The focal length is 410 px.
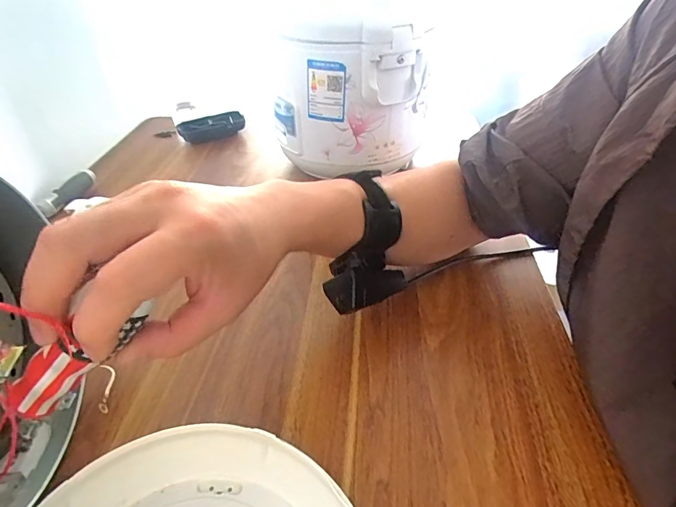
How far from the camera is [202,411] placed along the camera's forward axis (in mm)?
303

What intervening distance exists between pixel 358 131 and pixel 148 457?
1.276 feet

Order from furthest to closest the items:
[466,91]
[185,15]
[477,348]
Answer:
[466,91], [185,15], [477,348]

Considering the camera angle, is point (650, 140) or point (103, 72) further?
point (103, 72)

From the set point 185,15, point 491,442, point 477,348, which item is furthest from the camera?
point 185,15

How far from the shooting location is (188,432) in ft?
0.845

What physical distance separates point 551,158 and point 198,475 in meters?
0.331

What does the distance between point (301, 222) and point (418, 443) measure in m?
0.169

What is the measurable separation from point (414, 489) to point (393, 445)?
29mm

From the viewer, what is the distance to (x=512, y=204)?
338 mm

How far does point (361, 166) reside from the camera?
0.524m

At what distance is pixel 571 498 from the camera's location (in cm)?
26.0

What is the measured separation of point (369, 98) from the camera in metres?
0.465

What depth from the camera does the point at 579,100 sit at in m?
0.302

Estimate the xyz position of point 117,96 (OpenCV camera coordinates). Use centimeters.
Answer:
(-39.4, -28.0, 71.6)

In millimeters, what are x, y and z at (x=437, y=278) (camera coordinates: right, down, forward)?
(97, 24, 412)

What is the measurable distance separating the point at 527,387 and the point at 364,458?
135 mm

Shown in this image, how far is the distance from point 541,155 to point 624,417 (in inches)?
7.27

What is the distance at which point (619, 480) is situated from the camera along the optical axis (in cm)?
26.7

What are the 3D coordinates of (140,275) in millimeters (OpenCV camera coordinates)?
(-82, 9, 166)

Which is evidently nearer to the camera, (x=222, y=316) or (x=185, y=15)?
(x=222, y=316)

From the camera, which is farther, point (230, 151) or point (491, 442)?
point (230, 151)

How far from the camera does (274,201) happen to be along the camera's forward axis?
0.835 feet
